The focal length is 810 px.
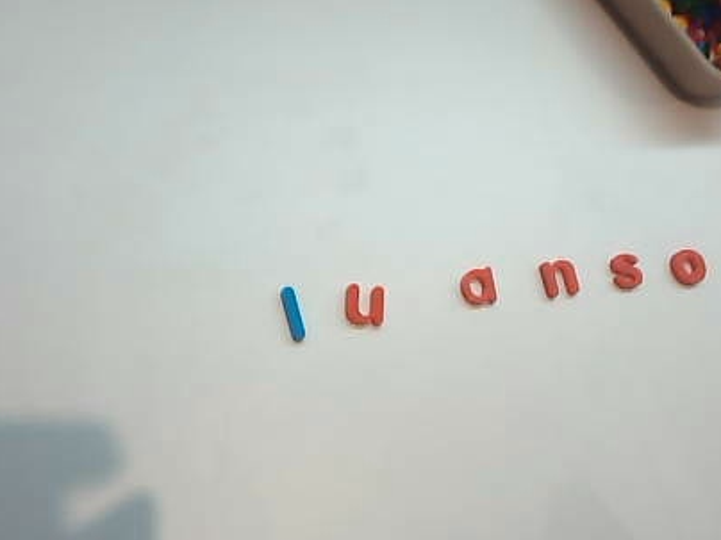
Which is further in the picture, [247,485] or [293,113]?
[293,113]

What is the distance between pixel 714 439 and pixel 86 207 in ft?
1.310

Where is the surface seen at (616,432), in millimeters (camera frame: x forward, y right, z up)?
(481, 156, -99)

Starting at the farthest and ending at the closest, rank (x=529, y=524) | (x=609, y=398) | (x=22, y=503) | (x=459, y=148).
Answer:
(x=459, y=148)
(x=609, y=398)
(x=529, y=524)
(x=22, y=503)

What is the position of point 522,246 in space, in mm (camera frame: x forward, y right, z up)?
(511, 103, 15)

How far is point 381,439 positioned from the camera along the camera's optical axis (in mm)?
451

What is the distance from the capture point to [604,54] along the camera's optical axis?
580 millimetres

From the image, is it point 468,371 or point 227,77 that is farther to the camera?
point 227,77

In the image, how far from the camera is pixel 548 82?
1.837 ft

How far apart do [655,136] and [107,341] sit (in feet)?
1.272

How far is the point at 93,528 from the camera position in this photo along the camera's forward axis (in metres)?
0.408

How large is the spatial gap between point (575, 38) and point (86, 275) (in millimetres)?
369

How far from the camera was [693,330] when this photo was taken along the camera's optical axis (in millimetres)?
517

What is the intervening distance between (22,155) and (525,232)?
29.6cm

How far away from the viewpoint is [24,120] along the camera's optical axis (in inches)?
18.57

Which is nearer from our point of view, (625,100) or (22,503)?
(22,503)

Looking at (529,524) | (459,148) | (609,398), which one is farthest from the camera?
(459,148)

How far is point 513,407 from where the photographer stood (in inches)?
18.63

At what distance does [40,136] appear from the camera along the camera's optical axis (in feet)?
1.542

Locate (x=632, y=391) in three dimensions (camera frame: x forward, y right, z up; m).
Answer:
(0.493, 0.170, -0.076)

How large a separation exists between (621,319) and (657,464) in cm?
9.2

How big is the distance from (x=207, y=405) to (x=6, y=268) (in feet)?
0.412

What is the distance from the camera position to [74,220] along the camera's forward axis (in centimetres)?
45.8
